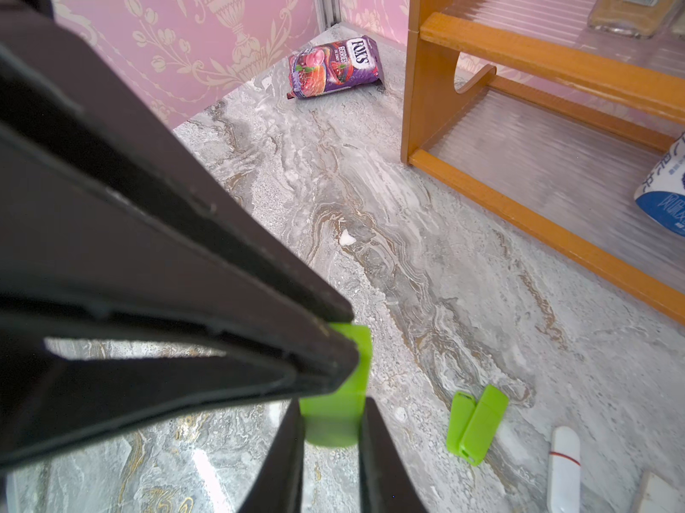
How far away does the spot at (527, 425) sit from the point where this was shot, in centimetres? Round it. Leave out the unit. 24
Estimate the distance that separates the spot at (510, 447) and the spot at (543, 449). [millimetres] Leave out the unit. 24
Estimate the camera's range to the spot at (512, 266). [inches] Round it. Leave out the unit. 12
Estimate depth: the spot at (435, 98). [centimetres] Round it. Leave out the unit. 33
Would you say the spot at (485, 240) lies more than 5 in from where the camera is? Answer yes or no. Yes.
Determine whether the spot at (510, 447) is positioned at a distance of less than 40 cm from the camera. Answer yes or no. Yes.
